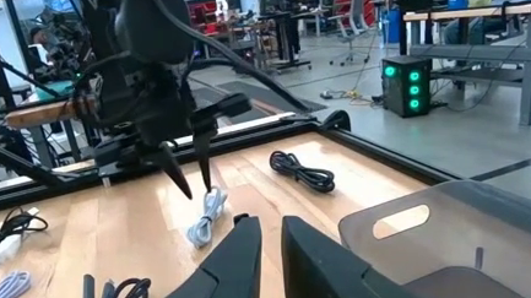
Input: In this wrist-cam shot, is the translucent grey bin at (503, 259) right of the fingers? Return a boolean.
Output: true
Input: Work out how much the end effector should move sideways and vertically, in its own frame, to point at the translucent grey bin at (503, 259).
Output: right 8.9 in, then down 5.3 in
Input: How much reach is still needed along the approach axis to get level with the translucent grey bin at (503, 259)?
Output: 7.6 in
